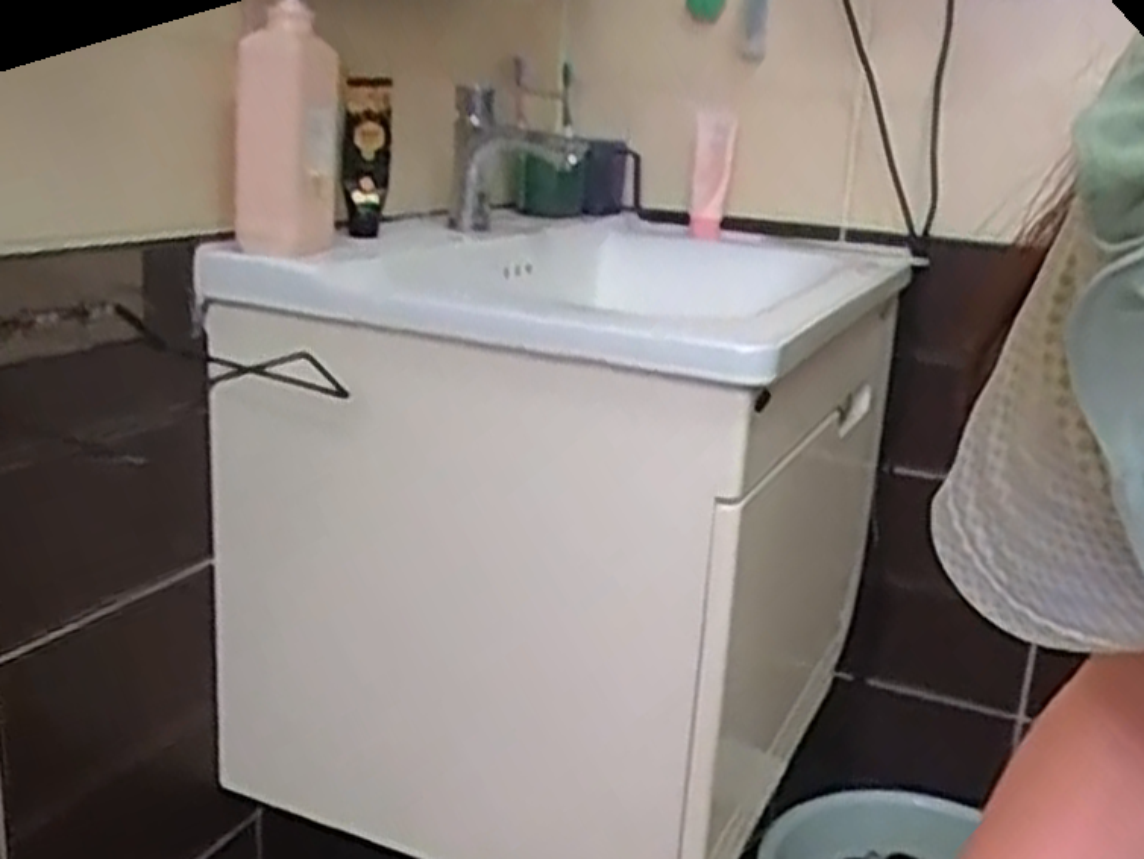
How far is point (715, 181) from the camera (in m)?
1.393
